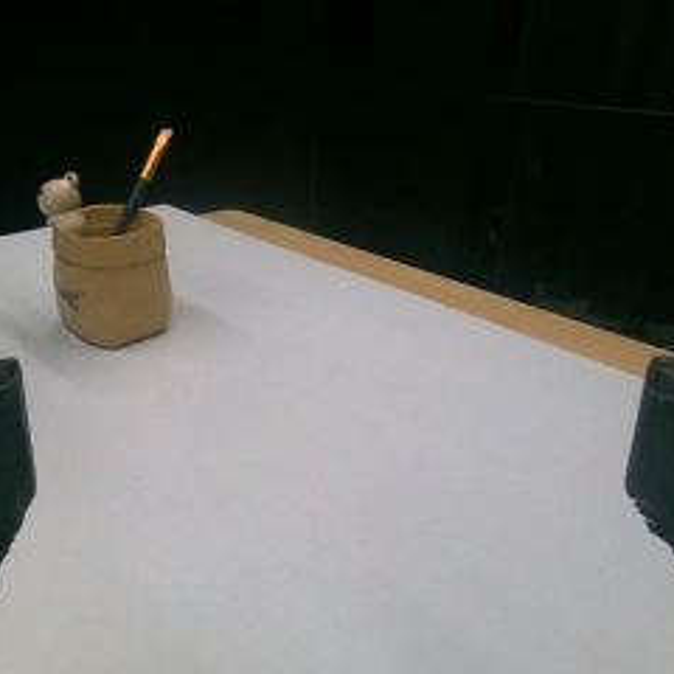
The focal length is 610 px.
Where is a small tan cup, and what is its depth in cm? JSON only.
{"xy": [113, 287], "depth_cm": 38.8}
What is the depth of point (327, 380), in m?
0.375
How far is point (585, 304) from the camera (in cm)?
208.9
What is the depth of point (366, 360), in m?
0.397
